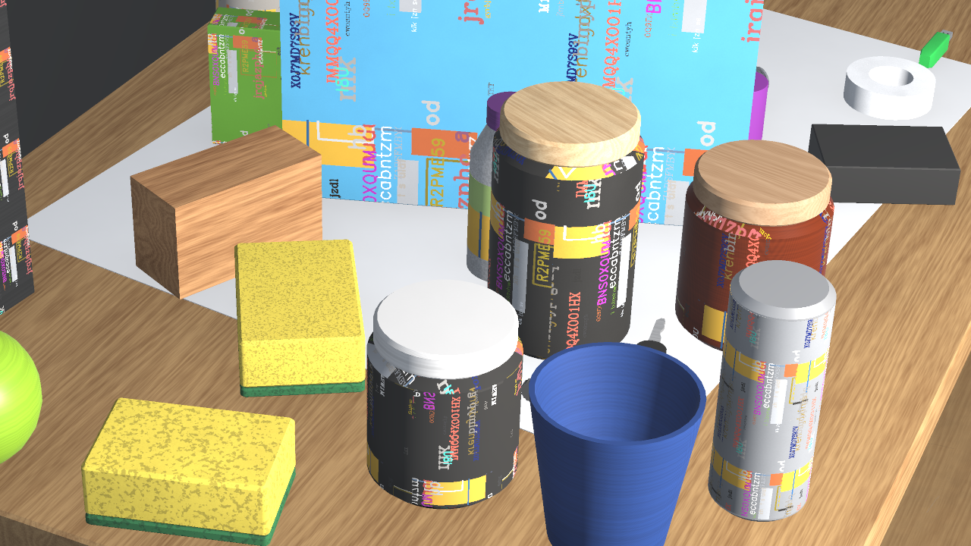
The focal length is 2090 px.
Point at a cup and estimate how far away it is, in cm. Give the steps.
Location: (610, 473)
Opposite edges: (535, 444), (693, 444)
Apparent size = 693 - 535 = 158 px
Physical size: about 7.8 cm
Distance from the camera = focal length * physical size / apparent size = 2090 * 7.8 / 158 = 103.2 cm
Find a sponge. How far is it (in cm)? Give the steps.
Location: (299, 318)
Opposite edges: (237, 320), (361, 315)
Apparent size = sqrt((361 - 237)^2 + (320 - 315)^2) = 124 px
Physical size: about 7.0 cm
Distance from the camera = focal length * physical size / apparent size = 2090 * 7.0 / 124 = 118.0 cm
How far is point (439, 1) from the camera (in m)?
1.28
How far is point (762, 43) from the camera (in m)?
1.58
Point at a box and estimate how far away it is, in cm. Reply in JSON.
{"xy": [887, 163], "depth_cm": 137.4}
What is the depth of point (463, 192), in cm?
135.3
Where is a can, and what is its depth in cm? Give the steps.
Location: (771, 389)
Opposite edges: (757, 521), (786, 261)
Apparent size = sqrt((786 - 757)^2 + (521 - 261)^2) = 262 px
Physical size: about 14.0 cm
Distance from the camera = focal length * physical size / apparent size = 2090 * 14.0 / 262 = 111.7 cm
